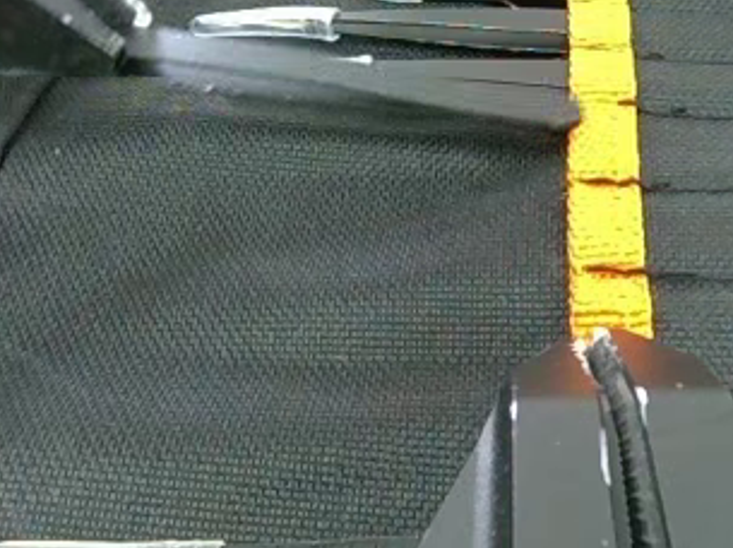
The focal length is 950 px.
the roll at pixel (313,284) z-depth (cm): 13.0
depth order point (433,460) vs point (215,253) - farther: point (215,253)
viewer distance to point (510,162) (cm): 13.9
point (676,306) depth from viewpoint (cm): 11.4
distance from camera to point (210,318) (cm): 12.9
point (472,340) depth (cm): 12.2
